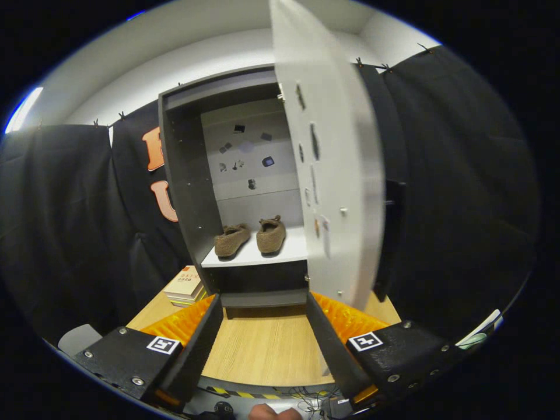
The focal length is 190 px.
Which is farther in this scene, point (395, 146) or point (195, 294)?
point (395, 146)

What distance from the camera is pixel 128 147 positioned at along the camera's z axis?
913 millimetres

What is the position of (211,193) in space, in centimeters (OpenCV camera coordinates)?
(-26.9, -7.5, 71.9)

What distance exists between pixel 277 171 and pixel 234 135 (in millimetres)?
243

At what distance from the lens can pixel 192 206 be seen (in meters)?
0.560

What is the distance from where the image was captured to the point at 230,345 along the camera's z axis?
469 mm

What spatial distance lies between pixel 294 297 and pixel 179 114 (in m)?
0.809

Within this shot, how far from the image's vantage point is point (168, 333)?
72 mm

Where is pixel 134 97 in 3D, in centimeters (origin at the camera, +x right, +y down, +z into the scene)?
(-104.0, -100.1, 84.5)

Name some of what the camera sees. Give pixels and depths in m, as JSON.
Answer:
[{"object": "white shelf", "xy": [291, 252], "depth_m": 0.543}, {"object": "wooden table", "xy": [262, 350], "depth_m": 0.447}, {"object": "grey shoe cabinet", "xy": [186, 192], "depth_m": 0.534}]

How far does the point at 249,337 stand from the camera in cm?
50.8

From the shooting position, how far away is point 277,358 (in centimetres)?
40.7

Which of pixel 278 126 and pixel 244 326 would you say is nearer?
pixel 244 326

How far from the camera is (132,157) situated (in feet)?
3.057

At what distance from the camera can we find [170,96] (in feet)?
1.381

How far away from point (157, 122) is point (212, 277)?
3.560 ft

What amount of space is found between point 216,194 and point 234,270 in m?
0.382
